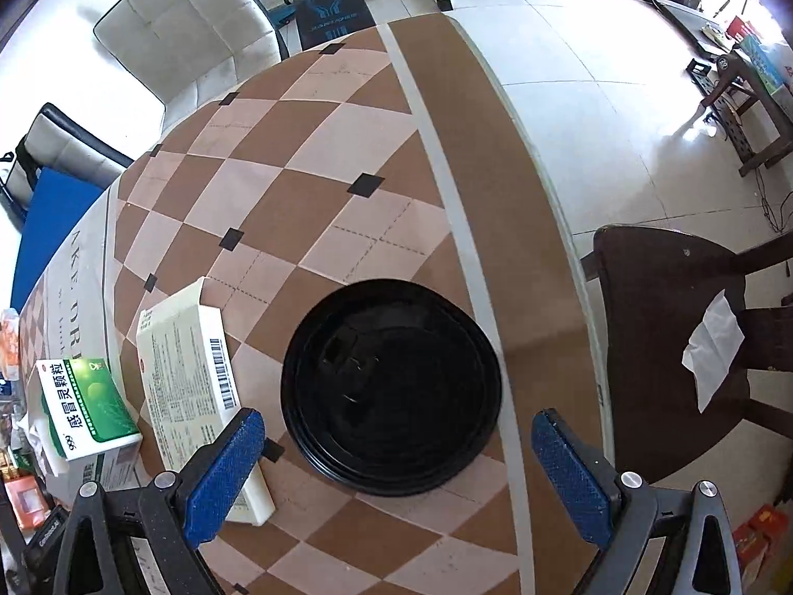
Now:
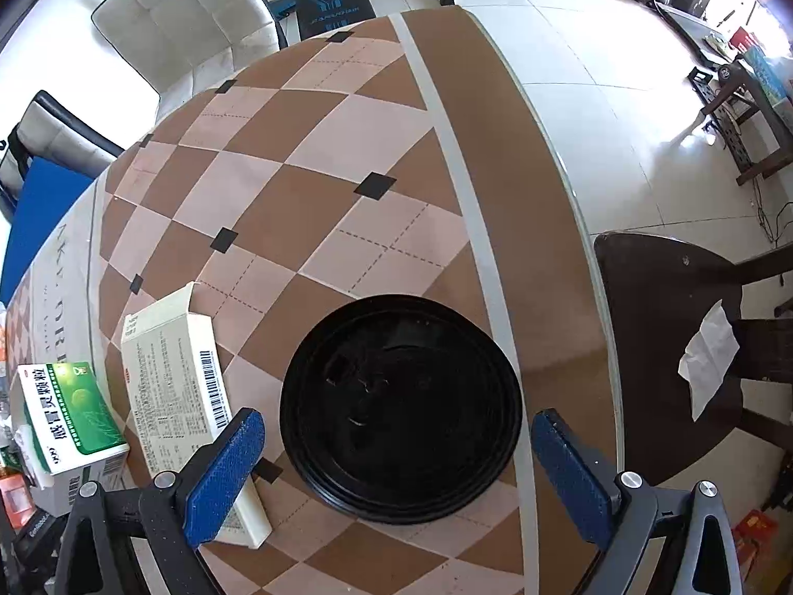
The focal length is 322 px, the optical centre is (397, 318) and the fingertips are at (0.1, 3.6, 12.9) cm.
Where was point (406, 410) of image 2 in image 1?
[396, 386]
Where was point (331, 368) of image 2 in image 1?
[327, 350]
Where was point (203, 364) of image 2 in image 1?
[213, 351]
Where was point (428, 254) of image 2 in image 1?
[413, 244]
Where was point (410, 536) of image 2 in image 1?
[405, 511]
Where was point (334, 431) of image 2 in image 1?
[331, 409]
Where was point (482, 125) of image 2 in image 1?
[463, 125]
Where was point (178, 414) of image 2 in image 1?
[189, 398]
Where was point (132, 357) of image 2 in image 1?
[147, 348]
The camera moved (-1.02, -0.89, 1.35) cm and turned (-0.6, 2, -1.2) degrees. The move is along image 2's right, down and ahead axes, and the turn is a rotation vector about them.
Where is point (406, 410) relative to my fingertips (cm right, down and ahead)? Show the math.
Match in image 1: (396, 386)
Lens distortion: small
With the camera's turn undone = (396, 386) rotated by (0.6, -2, 1.2) degrees = (383, 382)
Parallax in y = 382 - 410 = -28 px
Pixels from centre = 382 - 318 = 64 px
Depth = (focal length * move down - pixels from centre * move ahead) / parallax = (322 * (-0.89) - 64 * 1.35) / (-28) = (-286.58 - 86.4) / (-28) = -372.98 / (-28) = 13.3 cm
Right of the camera = (x - centre x) * depth / focal length = (406 - 397) * 13.3 / 322 = 0.4 cm
Down from the camera = (y - centre y) * depth / focal length = (410 - 318) * 13.3 / 322 = 3.8 cm
Offset = (right, down, depth) - fingertips = (0.4, 3.8, 13.3) - (0.1, 3.6, 12.9) = (0.3, 0.2, 0.4) cm
Between the fingers? yes
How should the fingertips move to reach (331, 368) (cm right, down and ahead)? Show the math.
Match in image 1: (327, 350)
Lens distortion: small
With the camera's turn undone = (327, 350) rotated by (0.6, -2, 1.2) degrees = (315, 345)
Parallax in y = 345 - 368 = -23 px
Pixels from centre = 345 - 318 = 27 px
Depth = (focal length * move down - pixels from centre * move ahead) / parallax = (322 * (-0.89) - 27 * 1.35) / (-23) = (-286.58 - 36.45) / (-23) = -323.03 / (-23) = 14.0 cm
Right of the camera: about -3.0 cm
Down from the camera: about 2.3 cm
Offset = (right, down, depth) - fingertips = (-3.0, 2.3, 14.0) - (0.1, 3.6, 12.9) = (-3.1, -1.3, 1.1) cm
Between the fingers? maybe
